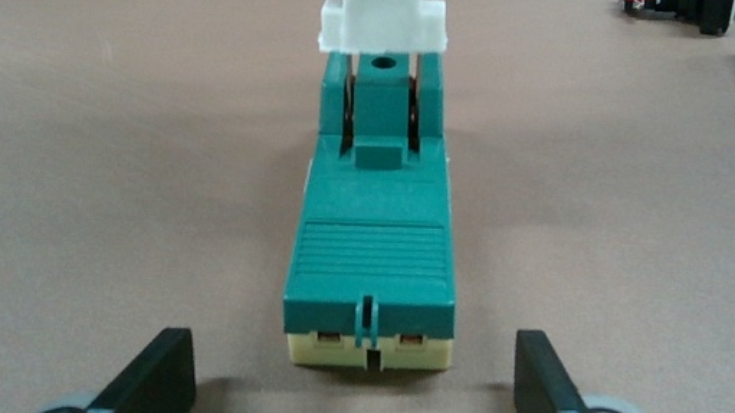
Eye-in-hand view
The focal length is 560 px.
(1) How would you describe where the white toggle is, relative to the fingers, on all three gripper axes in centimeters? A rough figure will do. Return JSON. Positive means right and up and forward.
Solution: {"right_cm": 1, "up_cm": 11, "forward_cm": 2}
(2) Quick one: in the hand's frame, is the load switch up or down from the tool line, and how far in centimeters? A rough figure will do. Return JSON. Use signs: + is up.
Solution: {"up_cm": 4}
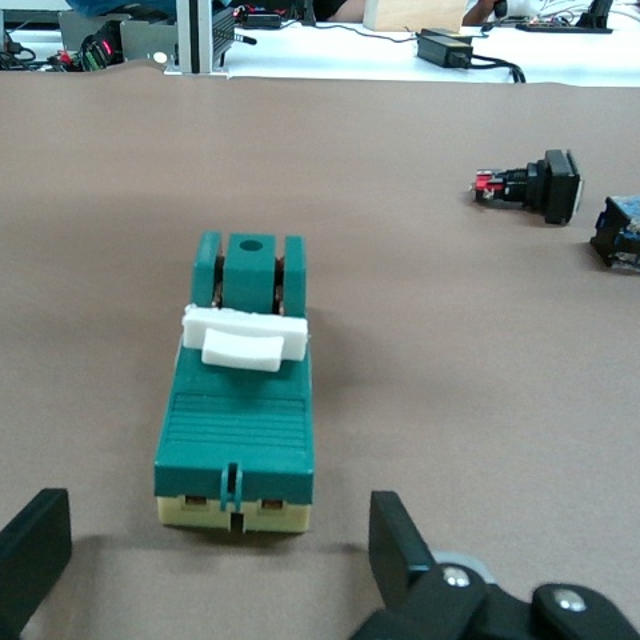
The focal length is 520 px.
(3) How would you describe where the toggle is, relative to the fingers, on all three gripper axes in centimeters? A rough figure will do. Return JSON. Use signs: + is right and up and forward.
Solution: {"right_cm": 1, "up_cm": 6, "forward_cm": 0}
